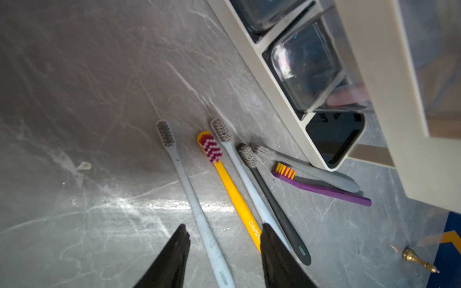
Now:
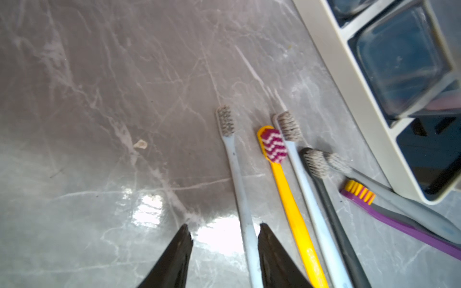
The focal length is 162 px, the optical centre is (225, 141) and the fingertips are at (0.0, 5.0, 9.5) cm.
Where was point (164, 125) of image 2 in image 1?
[106, 144]
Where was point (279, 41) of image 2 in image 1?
[208, 54]
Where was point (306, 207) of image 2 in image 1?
[246, 190]
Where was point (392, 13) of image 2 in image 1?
[297, 29]
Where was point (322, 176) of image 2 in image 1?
[252, 166]
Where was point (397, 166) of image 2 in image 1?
[309, 147]
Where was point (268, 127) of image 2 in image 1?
[205, 132]
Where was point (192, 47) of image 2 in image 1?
[122, 66]
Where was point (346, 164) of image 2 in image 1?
[270, 153]
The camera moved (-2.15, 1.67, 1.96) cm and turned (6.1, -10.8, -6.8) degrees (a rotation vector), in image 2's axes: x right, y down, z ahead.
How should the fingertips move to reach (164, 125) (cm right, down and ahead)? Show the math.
Same point in image 1: (106, 144)
Lens distortion: small
Without the rotation = (106, 144) rotated by (-6.1, 10.8, 6.8) degrees = (147, 149)
Disparity in y = 149 - 125 = 24 px
Pixels from centre = 149 - 141 = 8 px
Depth = (focal length * move down - pixels from centre * move ahead) / disparity = (162 * 1.67 - 8 * 1.96) / 24 = (270.54 - 15.68) / 24 = 254.86 / 24 = 10.6 cm
Right of the camera = (x - centre x) * depth / focal length = (164 - 225) * 10.6 / 162 = -4.0 cm
Down from the camera = (y - centre y) * depth / focal length = (125 - 141) * 10.6 / 162 = -1.0 cm
Offset = (right, down, depth) - fingertips = (-4.0, -1.0, 10.6) - (0.0, 5.0, 9.5) = (-4.0, -6.0, 1.1) cm
Between the fingers? no
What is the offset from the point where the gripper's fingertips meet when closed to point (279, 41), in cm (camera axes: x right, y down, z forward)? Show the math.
Same point in image 1: (208, 54)
Lens distortion: small
Without the rotation = (208, 54) rotated by (-6.1, 10.8, 6.8) degrees = (248, 75)
Disparity in y = 75 - 41 = 34 px
Pixels from centre = 75 - 141 = -66 px
Depth = (focal length * move down - pixels from centre * move ahead) / disparity = (162 * 1.67 - (-66) * 1.96) / 34 = (270.54 - (-129.36)) / 34 = 399.9 / 34 = 11.8 cm
Right of the camera: about 4.0 cm
Down from the camera: about -6.8 cm
Offset = (right, down, depth) - fingertips = (4.0, -6.8, 11.8) - (0.0, 5.0, 9.5) = (4.0, -11.8, 2.3) cm
Between the fingers? no
